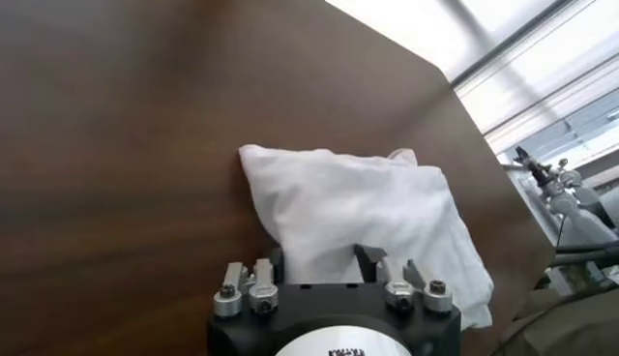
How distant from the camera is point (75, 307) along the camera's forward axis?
15.0 centimetres

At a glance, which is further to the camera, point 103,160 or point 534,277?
point 534,277

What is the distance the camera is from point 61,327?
143 mm

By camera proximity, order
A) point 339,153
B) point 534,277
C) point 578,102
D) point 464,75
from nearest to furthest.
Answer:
1. point 339,153
2. point 534,277
3. point 464,75
4. point 578,102

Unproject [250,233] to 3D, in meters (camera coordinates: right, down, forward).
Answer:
(-0.046, 0.042, 0.245)

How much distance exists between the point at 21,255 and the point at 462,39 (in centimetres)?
143.4

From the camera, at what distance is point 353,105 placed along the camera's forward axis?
441 mm

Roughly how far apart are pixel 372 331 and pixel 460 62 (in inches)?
59.53

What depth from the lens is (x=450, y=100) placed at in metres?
0.805

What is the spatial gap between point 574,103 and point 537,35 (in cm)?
180.8

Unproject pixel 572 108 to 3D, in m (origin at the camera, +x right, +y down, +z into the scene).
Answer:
(2.295, -0.619, 2.766)

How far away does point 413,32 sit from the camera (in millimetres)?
1092

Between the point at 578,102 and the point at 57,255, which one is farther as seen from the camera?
the point at 578,102

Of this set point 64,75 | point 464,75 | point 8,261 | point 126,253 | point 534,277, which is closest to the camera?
point 8,261

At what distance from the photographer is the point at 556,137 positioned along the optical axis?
384.3 cm

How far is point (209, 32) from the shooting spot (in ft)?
1.029

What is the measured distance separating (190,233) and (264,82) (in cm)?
19.1

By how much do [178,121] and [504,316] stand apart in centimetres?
48.2

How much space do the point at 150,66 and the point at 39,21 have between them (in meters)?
0.068

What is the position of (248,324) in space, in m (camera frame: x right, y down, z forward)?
(-0.028, 0.065, 0.141)

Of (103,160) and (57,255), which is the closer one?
(57,255)

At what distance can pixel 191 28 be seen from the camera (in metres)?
0.299

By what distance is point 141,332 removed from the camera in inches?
6.42
